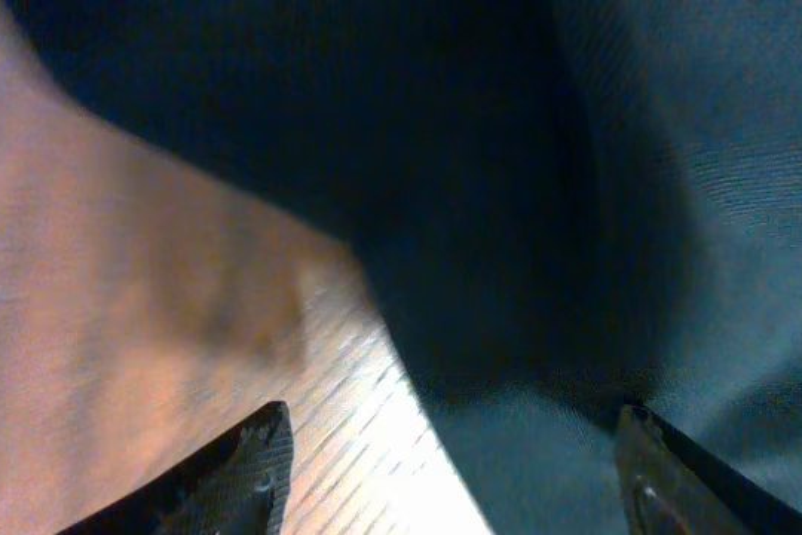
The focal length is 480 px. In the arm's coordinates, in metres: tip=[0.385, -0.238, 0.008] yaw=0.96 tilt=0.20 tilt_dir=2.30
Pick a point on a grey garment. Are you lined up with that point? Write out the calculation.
Grey garment: pixel (789, 82)
Going straight down, the gripper lands at: (449, 405)
Error right in the picture ≈ 0.062 m
Error up in the picture ≈ 0.069 m
Picture right, in the arm's axes = (cos(yaw), sin(yaw)) = (cos(0.96), sin(0.96)) = (0.574, 0.819)
Picture up, in the arm's axes = (-sin(yaw), cos(yaw)) = (-0.819, 0.574)
Move = error right * picture right + error up * picture up = 0.062 * (0.574, 0.819) + 0.069 * (-0.819, 0.574) = (-0.021, 0.090) m
Goal = tip + move = (0.385, -0.238) + (-0.021, 0.090) = (0.364, -0.148) m
Distance to move = sqrt((-0.021)^2 + 0.090^2) = 0.092 m
Lined up (within 0.02 m)? 0.092 >= 0.02, so no
